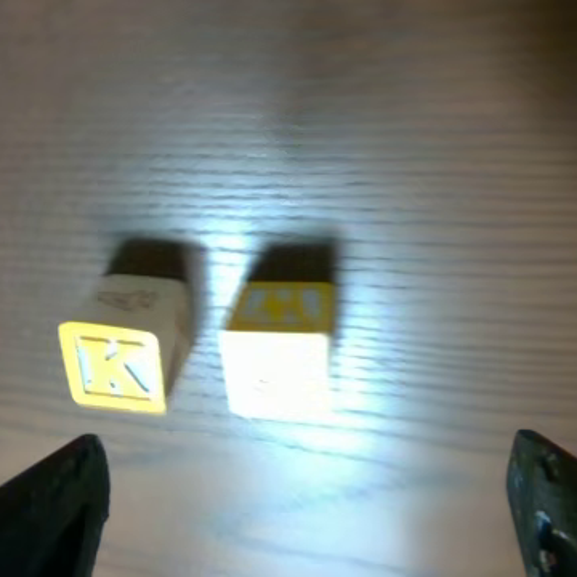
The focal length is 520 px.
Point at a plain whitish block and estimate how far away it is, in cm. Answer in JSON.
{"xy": [276, 335], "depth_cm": 14.0}
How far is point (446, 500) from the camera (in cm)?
20.3
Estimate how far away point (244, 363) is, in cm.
14.6
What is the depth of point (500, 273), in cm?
15.6
